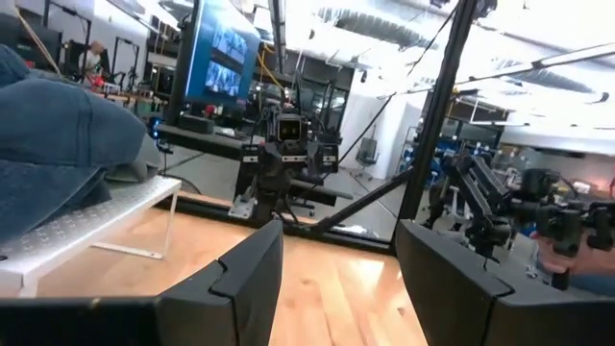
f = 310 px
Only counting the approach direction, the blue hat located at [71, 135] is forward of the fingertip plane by 6.2 in.
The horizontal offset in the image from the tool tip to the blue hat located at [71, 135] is 8.3 in left.
